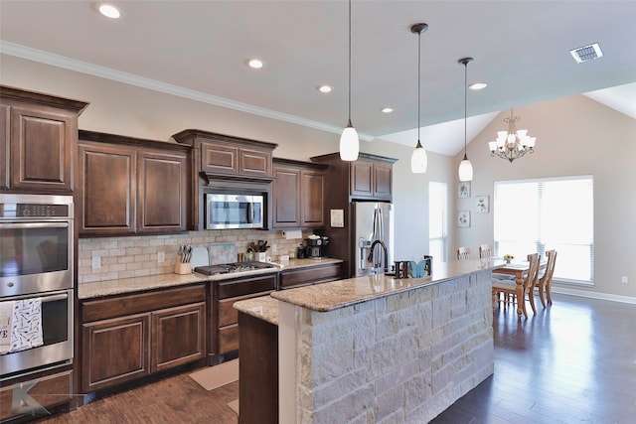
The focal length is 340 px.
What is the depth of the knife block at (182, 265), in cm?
368.0
